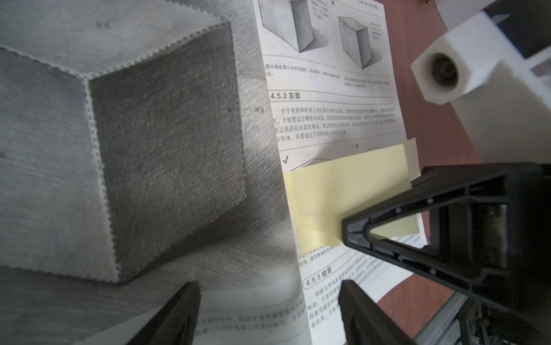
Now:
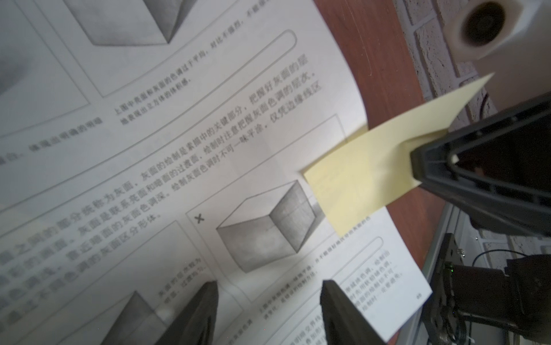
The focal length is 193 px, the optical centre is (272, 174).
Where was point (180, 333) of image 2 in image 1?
on the gripper
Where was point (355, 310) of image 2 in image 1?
on the gripper
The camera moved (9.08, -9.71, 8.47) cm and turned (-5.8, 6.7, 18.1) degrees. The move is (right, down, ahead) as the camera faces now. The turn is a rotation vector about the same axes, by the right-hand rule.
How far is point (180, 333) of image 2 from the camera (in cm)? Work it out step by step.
In image 1: it moves with the camera, so can't triangulate
Depth ~ 6.2 cm
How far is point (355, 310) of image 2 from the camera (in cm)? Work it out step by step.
In image 1: it moves with the camera, so can't triangulate
Depth ~ 7.0 cm
